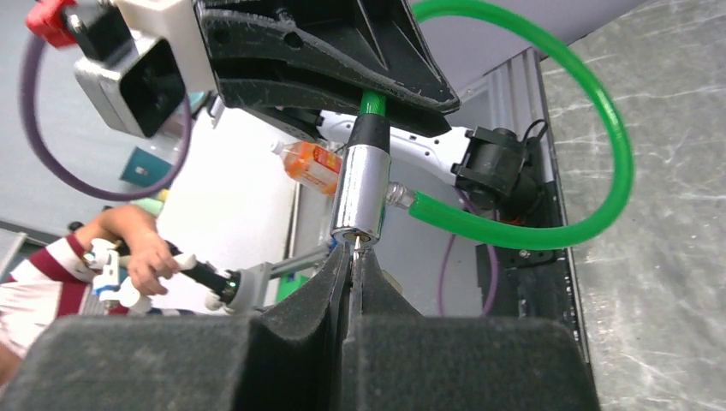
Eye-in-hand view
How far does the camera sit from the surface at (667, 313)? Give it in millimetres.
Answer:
366
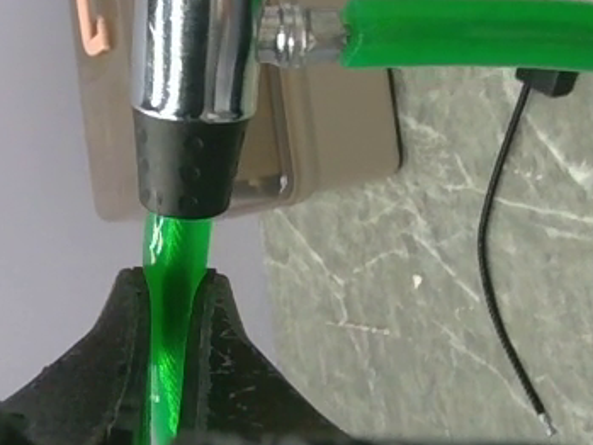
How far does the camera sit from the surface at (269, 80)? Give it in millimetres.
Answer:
548
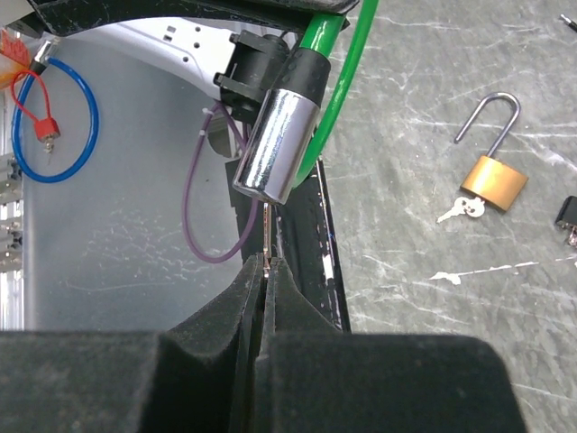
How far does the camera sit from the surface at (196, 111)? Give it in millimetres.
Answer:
579
